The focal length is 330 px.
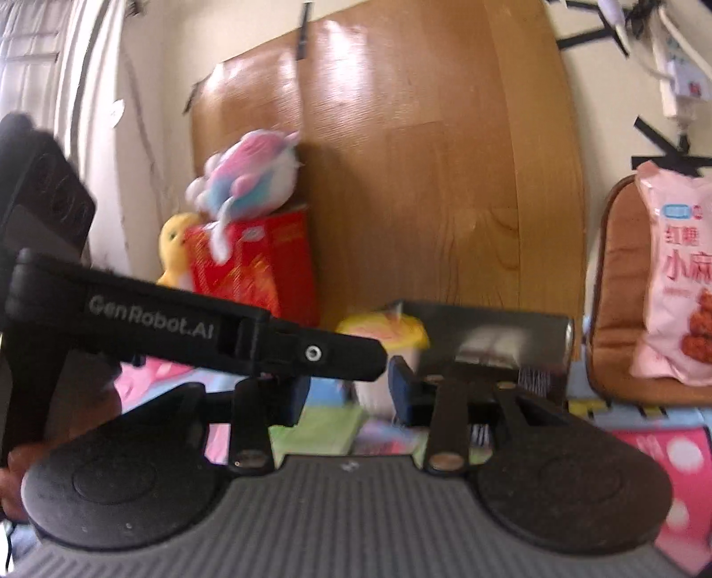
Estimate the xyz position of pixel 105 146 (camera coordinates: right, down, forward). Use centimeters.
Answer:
(-63.9, -36.8, 64.4)

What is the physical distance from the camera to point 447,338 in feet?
1.163

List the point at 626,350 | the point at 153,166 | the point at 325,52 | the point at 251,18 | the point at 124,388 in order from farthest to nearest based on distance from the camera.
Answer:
the point at 153,166
the point at 251,18
the point at 325,52
the point at 124,388
the point at 626,350

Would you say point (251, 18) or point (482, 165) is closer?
point (482, 165)

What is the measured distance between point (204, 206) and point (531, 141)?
472 millimetres

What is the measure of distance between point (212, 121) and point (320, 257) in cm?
38.9

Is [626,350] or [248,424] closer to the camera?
[248,424]

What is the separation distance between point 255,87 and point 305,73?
117mm

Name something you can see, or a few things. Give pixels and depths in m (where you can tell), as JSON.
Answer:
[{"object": "red box", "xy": [263, 262], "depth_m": 0.459}, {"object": "brown chair", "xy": [616, 284], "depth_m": 0.308}, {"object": "wooden board", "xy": [423, 155], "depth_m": 0.402}, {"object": "dark box", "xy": [494, 331], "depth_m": 0.319}, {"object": "yellow-topped white snack", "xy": [384, 335]}, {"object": "plush toy", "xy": [249, 177], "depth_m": 0.416}]

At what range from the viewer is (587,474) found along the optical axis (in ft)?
0.139

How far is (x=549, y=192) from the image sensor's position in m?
0.328

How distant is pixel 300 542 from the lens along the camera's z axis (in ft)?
0.122

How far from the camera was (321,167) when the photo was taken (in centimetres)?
49.7

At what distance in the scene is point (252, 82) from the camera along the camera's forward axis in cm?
51.7

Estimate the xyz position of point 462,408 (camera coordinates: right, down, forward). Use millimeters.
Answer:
(29, 31, 76)

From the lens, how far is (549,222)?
342 mm

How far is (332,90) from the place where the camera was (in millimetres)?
445

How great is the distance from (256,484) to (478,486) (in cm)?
3.9
